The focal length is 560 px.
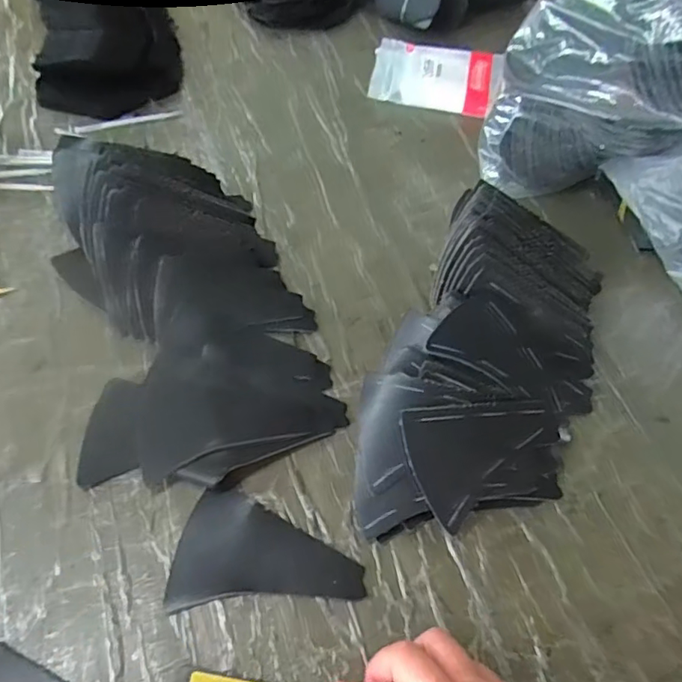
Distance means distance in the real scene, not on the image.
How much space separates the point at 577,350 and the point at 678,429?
3.91 inches

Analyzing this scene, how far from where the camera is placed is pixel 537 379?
1.389 feet

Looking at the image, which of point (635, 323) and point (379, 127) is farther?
point (379, 127)

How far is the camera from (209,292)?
1.532 ft

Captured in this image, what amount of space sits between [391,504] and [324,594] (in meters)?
0.07

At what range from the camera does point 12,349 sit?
439 millimetres

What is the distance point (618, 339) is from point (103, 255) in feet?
1.47

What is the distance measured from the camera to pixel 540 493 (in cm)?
40.8

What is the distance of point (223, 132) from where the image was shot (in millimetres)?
599

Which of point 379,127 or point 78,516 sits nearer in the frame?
point 78,516

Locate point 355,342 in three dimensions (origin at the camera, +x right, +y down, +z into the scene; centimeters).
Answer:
(1.3, 0.1, 47.1)

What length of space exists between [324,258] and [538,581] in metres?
0.32

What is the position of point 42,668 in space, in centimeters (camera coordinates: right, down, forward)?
(-17.4, 19.0, 32.4)

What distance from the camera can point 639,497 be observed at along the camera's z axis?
415 millimetres

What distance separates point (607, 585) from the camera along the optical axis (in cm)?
37.9

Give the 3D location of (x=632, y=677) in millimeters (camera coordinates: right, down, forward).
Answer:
(181, 210, 347)

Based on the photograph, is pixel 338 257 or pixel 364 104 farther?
pixel 364 104

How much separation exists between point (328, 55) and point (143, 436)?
1.734 feet

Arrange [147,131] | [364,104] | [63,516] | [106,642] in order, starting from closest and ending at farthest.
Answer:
[106,642]
[63,516]
[147,131]
[364,104]

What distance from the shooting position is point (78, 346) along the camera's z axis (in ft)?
1.47

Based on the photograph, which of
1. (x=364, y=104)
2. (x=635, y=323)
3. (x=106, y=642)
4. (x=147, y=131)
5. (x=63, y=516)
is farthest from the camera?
(x=364, y=104)

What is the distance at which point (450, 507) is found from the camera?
374mm

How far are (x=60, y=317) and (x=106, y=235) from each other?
0.08 m
